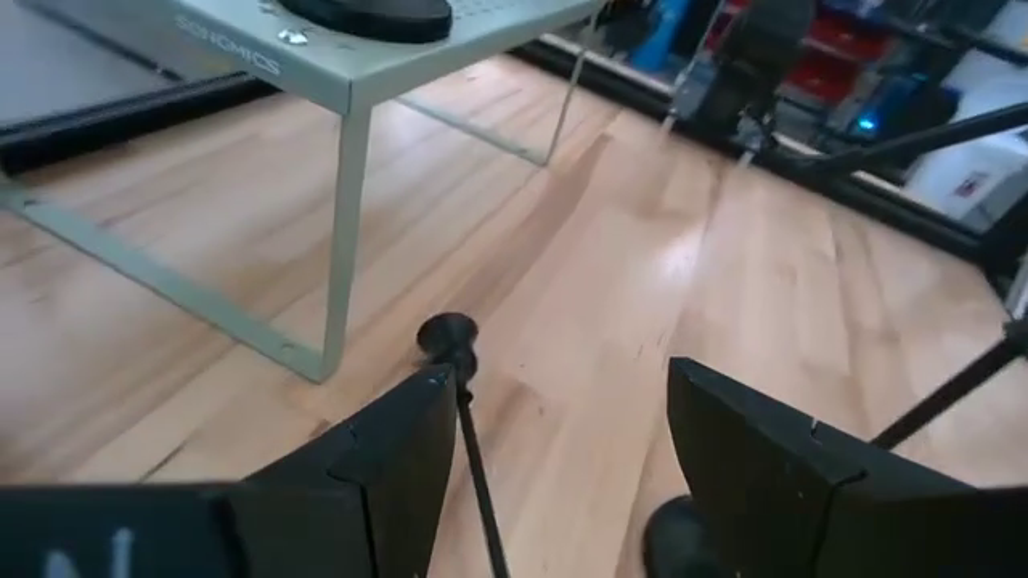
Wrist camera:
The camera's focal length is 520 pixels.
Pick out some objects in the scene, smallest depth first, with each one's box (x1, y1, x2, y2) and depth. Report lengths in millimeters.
grey metal stand: [0, 0, 602, 382]; 156 mm
black metal rod: [458, 385, 509, 578]; 222 mm
black round object: [642, 496, 732, 578]; 227 mm
black round object: [416, 313, 479, 385]; 262 mm
black metal rod: [806, 103, 1028, 173]; 565 mm
black metal rod: [943, 24, 1028, 67]; 3015 mm

